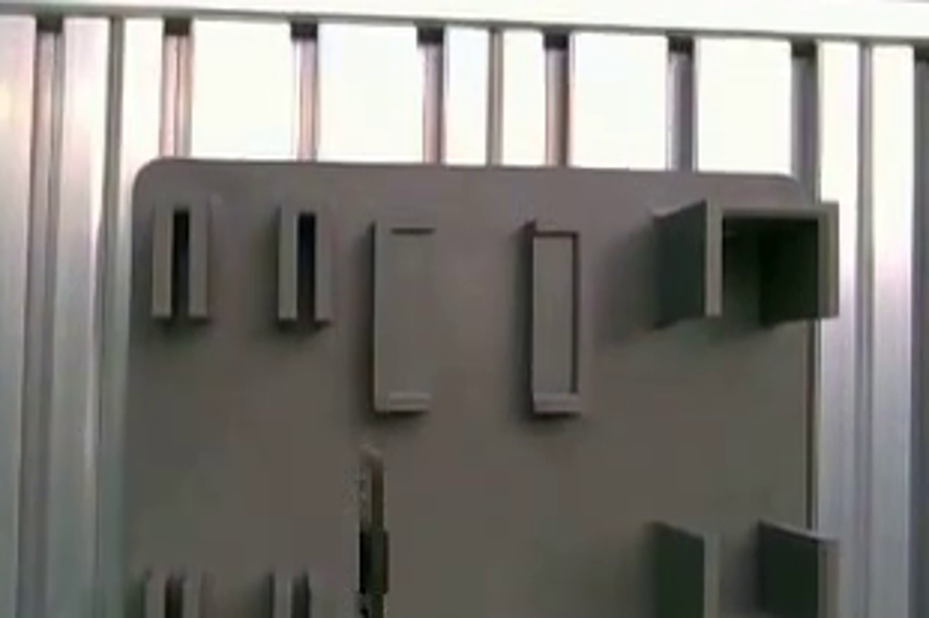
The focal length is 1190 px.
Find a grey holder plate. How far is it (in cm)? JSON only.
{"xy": [570, 352], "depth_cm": 35.3}
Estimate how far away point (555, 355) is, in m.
0.352
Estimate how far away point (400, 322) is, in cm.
35.0
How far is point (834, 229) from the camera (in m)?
0.327
